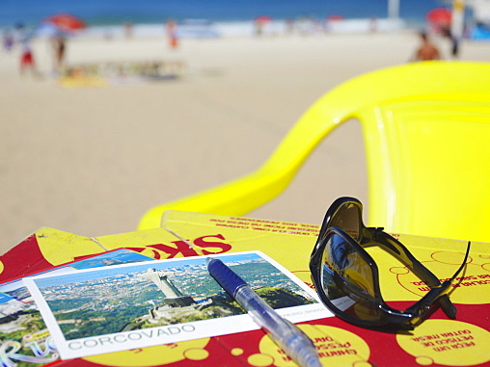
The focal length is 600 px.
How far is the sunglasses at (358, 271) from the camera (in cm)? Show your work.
Endpoints: (310, 254), (456, 310)
Real span ≈ 26.6 cm
Span in the image = √((456 - 310)² + (310 - 254)²) = 156 px
Depth = focal length × real span / span in the image = 600 × 26.6 / 156 = 102.3 cm
